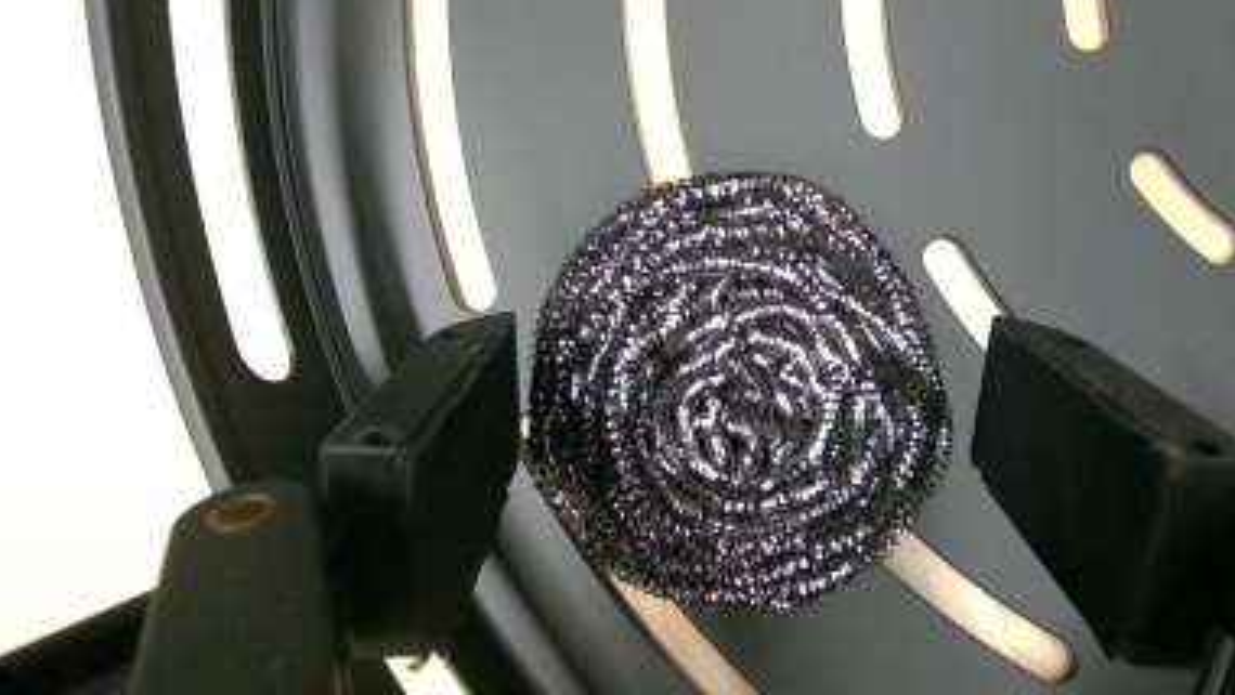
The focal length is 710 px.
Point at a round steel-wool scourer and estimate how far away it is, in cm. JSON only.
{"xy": [739, 410], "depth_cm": 9.3}
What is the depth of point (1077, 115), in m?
0.130
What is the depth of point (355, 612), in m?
0.064
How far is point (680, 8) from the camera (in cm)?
13.2
